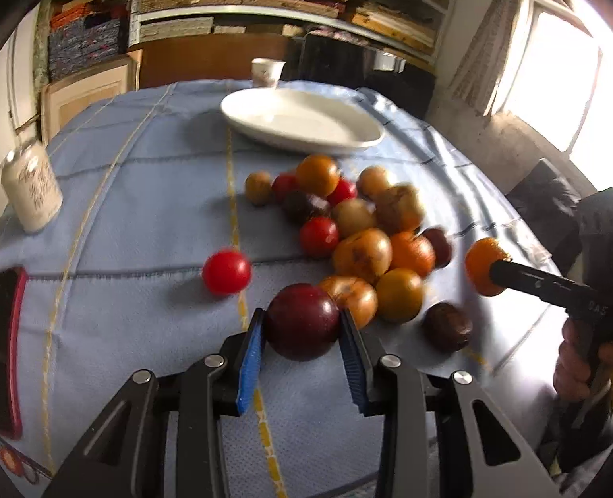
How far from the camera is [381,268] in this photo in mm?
163

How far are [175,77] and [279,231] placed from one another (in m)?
1.308

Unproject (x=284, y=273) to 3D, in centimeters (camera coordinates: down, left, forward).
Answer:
(1.8, 1.7, 18.1)

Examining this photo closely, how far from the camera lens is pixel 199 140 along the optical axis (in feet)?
0.938

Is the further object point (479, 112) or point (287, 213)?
point (479, 112)

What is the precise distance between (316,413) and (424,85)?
185.3 centimetres

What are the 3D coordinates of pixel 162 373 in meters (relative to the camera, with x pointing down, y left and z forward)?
(0.073, 0.085, 0.113)

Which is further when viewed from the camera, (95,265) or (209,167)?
(209,167)

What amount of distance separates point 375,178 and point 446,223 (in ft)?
0.390

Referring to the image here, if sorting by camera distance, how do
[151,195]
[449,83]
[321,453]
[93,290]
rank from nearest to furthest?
[321,453]
[93,290]
[151,195]
[449,83]

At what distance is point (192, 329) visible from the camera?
0.449 ft

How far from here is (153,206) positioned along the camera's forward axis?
19.6 centimetres

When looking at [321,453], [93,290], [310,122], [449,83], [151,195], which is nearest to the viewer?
[321,453]

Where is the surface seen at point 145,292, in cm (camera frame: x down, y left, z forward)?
(3.0, 11.3, 14.4)

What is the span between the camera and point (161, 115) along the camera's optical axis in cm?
33.2

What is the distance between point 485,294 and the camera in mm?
153

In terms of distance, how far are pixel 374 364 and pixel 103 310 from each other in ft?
0.574

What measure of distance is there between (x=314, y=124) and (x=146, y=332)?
1.273 ft

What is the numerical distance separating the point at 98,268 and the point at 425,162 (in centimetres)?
49.1

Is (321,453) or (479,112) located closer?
(321,453)

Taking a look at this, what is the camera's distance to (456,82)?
111.7 centimetres

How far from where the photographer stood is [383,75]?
3.860 ft

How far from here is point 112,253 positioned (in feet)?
0.506
